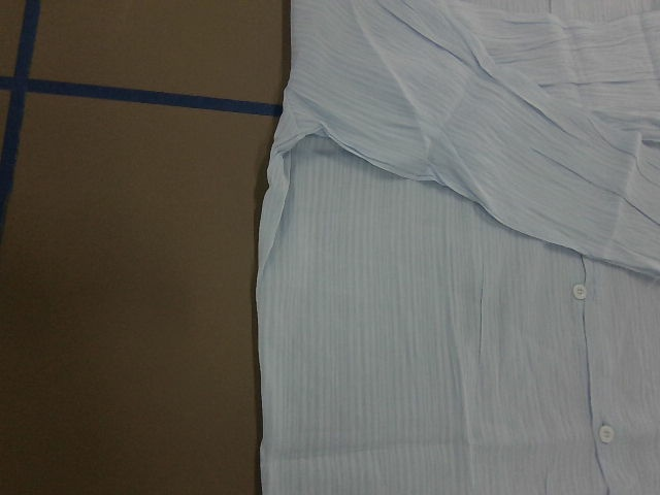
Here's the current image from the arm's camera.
**So how far away from us is the spot at pixel [611, 319] in this picture?**
Approximately 15.4 inches.

**So how far away from us is the spot at pixel [518, 331] in this picture?**
Approximately 14.6 inches.

**So how far away from us is the spot at pixel [369, 407] in this picture?**
Approximately 13.1 inches.

**So how far away from us is the spot at pixel [441, 105] in this picture?**
Approximately 15.6 inches.

**So how far away from us is the spot at pixel [343, 154] in this picture?**
Approximately 14.5 inches.

